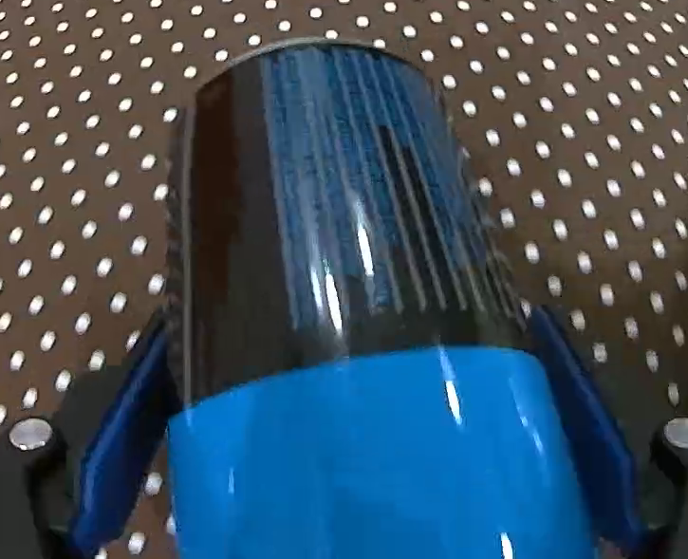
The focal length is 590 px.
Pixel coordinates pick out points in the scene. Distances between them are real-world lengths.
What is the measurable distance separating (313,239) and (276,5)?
0.440ft

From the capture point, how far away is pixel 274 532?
0.068 metres

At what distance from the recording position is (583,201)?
161 millimetres

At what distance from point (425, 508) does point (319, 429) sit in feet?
0.054

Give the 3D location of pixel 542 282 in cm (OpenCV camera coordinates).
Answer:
(5.4, 0.2, 15.3)

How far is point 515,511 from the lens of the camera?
7.1 cm

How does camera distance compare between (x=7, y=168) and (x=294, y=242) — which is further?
(x=7, y=168)

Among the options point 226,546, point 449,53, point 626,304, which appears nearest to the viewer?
point 226,546

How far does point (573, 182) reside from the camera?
0.162 m

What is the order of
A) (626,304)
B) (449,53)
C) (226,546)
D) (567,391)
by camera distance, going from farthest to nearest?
1. (449,53)
2. (626,304)
3. (567,391)
4. (226,546)

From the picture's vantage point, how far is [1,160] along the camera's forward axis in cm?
16.0

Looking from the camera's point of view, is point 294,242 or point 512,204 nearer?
point 294,242

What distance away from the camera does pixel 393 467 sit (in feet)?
0.229

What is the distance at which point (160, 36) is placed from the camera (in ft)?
0.572

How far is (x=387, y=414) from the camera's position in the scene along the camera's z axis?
72mm

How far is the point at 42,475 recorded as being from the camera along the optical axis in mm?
72

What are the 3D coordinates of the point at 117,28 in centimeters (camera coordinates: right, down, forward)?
(-7.9, -8.3, 17.5)

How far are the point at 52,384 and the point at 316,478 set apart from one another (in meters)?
0.103

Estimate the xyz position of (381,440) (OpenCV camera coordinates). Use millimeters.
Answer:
(4, 20, 71)

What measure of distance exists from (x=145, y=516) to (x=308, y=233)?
9.8 cm

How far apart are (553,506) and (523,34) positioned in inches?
6.24

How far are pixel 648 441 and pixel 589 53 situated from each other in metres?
0.147

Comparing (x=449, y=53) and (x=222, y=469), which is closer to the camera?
(x=222, y=469)
